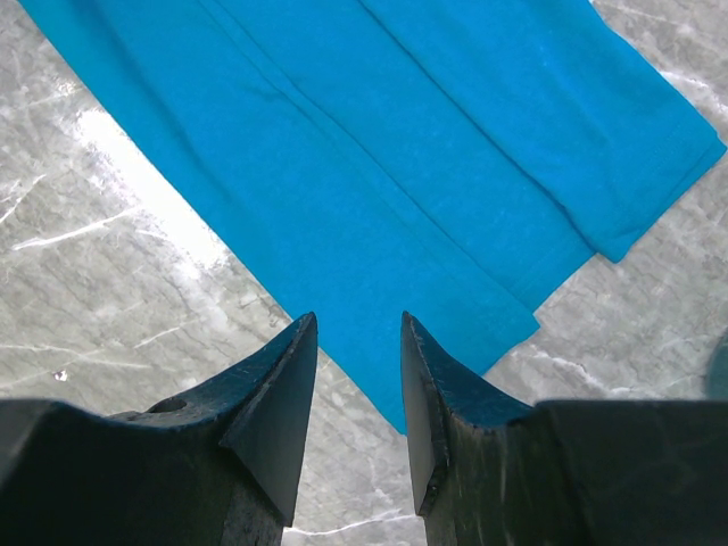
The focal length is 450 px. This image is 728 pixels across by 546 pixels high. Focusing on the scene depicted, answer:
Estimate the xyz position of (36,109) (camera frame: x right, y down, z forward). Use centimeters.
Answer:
(-19.9, -9.5, 26.2)

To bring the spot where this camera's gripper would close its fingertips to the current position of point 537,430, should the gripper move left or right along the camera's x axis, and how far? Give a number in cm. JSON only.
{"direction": "right", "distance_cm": 1.9}

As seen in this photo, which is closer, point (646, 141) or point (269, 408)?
point (269, 408)

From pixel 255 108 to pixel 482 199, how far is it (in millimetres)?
143

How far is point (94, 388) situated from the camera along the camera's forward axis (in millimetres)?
274

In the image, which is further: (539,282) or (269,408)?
(539,282)

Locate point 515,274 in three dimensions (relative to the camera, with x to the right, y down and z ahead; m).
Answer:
(0.085, 0.002, 0.267)

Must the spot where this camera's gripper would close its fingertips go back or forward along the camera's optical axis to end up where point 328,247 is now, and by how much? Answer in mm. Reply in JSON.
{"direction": "forward", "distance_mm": 116}

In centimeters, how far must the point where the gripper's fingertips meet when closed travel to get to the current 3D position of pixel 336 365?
13.1

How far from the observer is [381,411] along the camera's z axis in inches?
10.73

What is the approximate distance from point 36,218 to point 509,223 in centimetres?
28.3

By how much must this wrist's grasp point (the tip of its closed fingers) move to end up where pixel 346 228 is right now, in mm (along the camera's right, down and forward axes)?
(-10, -44, 116)

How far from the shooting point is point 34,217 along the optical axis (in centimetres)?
26.7

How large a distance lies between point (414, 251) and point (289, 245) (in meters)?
0.07

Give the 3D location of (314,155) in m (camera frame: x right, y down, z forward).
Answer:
(-0.034, -0.068, 0.262)

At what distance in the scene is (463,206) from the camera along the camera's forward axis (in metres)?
0.26

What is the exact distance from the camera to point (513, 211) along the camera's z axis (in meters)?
0.26

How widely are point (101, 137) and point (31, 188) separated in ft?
0.17

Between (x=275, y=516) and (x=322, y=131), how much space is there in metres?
0.21

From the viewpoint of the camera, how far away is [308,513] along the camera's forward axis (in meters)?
0.28

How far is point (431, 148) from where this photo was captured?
262 millimetres

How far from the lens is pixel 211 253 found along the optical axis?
0.879ft

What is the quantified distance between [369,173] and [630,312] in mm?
180

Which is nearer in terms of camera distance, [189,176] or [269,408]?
[269,408]

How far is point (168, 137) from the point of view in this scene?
259mm
